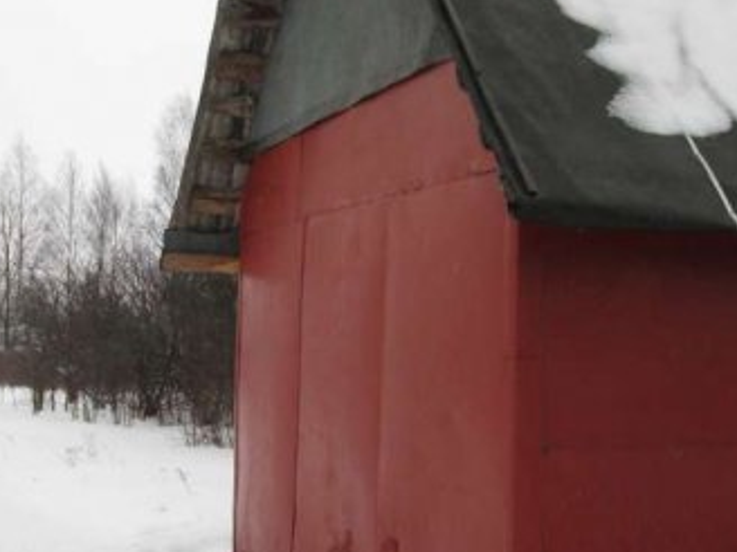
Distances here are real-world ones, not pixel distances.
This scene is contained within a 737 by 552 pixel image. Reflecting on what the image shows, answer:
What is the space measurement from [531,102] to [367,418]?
2280 mm

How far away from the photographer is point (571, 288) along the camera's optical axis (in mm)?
4486

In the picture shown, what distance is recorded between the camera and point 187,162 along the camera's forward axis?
8091 mm

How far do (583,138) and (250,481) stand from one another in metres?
4.47

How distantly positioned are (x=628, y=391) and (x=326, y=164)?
282 centimetres

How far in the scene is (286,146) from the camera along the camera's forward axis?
24.3ft

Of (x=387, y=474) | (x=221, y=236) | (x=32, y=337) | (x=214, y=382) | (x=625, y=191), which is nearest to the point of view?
(x=625, y=191)

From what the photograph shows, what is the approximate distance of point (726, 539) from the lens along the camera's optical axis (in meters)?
4.67

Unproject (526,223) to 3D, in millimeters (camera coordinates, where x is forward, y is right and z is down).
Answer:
(4457, 698, -230)

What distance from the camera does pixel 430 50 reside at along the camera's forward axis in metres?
5.25

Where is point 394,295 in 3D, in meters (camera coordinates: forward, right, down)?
(5.50, 0.14, 0.11)

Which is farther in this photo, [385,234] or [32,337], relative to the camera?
[32,337]

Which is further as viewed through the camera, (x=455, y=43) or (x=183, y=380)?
(x=183, y=380)

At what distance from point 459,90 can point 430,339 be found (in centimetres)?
124

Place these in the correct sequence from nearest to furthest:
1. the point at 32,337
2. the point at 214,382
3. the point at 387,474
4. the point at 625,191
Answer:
the point at 625,191
the point at 387,474
the point at 214,382
the point at 32,337

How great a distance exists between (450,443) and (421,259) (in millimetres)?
998

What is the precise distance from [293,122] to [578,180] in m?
3.51

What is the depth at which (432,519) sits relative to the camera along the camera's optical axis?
4.97m

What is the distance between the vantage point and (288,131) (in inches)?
285

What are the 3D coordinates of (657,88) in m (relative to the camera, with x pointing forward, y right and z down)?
(4.59, 1.30, -0.84)

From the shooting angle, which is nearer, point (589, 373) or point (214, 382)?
point (589, 373)

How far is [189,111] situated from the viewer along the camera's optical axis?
3843 centimetres

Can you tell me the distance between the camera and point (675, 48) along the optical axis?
4834 mm
